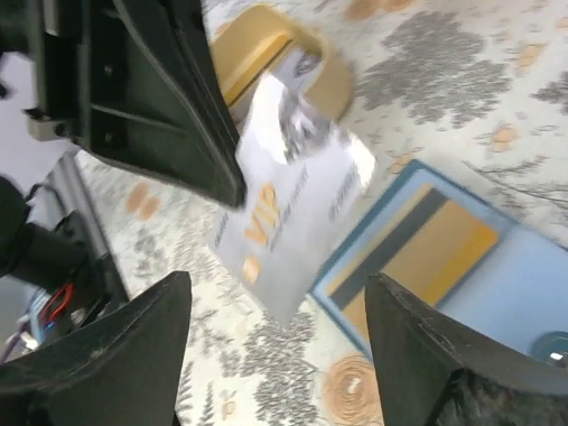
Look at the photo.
Question: Please estimate how far the blue card holder seen at (534, 296) lies ahead of the gripper tips along its pointing axis. (Unit: cm) Round it. Use a full sentence.
Answer: The approach depth from the fingertips to the blue card holder seen at (534, 296) is about 3 centimeters.

Question: If you want to line up with the blue card holder seen at (534, 296), is it a left or a right move? Use a full sentence.
Answer: Relative to the end effector, the blue card holder seen at (534, 296) falls on the right.

Question: How far is the white VIP card seen at (306, 161) displaced sideways from the gripper fingers in cm? Round it. Use a full sentence.
Answer: To line the gripper up with the white VIP card seen at (306, 161), it needs to move 1 centimeter to the right.

Question: Please tell me the depth of the white VIP card seen at (306, 161) as seen from the camera. (Unit: cm) Round it. Use a full sentence.
Answer: The camera is separated from the white VIP card seen at (306, 161) by 16 centimeters.

